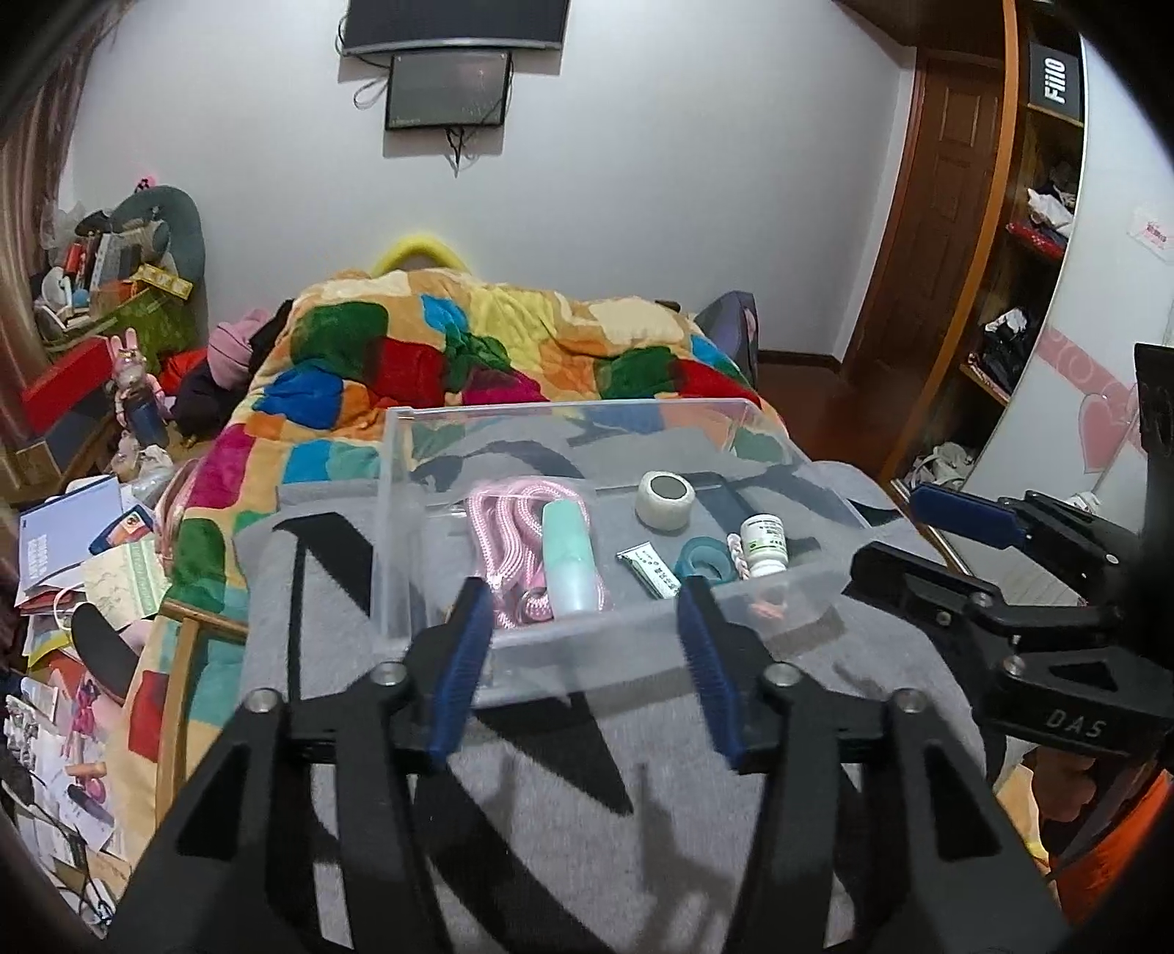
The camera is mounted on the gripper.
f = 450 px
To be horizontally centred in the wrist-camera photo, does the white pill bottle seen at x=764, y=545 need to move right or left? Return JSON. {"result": "left"}
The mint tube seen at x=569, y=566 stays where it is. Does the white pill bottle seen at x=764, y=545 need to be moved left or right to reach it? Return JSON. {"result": "left"}
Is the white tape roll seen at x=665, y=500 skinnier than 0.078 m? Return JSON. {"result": true}
